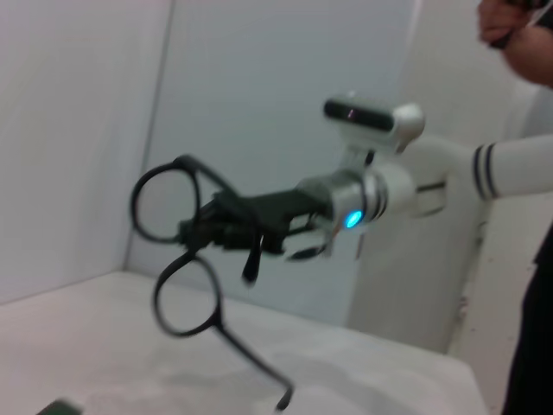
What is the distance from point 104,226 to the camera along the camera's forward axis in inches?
32.77

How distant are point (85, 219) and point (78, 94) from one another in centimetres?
18.4

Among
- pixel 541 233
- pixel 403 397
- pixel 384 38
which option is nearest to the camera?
pixel 403 397

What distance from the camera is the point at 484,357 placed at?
180.2 cm

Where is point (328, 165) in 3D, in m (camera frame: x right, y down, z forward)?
(0.093, -0.071, 0.842)

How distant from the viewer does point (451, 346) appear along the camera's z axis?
1.856 m

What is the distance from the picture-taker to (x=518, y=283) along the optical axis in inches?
69.78

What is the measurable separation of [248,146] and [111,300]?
323 millimetres

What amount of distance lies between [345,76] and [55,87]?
0.428 metres

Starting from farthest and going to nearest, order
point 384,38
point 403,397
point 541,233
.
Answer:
point 541,233 > point 384,38 > point 403,397

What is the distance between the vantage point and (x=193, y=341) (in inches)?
25.85

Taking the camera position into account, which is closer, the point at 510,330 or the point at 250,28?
the point at 250,28

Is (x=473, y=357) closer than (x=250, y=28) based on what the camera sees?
No

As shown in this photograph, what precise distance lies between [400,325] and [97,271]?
124.6 cm

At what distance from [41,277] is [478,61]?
161.6 cm

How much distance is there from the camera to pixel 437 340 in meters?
1.837

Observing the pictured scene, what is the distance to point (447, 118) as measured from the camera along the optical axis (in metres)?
1.843

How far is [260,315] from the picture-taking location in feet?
2.702

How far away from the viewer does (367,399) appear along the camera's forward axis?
587 millimetres

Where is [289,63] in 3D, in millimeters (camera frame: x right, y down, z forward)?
(29, -237, 853)

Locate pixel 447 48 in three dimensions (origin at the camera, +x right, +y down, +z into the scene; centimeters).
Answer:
(60.8, -55.6, 183.4)

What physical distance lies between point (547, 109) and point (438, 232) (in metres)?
1.538

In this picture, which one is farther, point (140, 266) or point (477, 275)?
point (477, 275)
